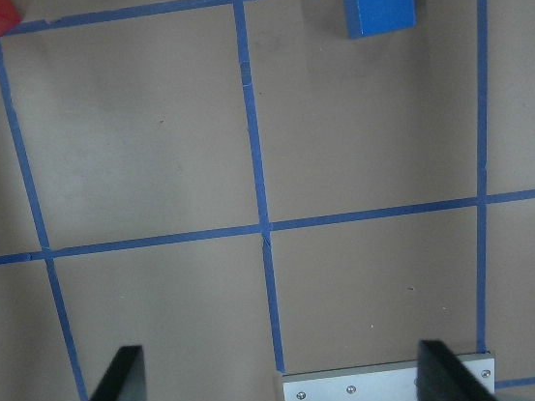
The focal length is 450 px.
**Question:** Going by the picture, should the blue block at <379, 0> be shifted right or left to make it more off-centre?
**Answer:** Right.

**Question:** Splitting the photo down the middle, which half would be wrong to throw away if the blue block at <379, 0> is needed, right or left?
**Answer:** Right.

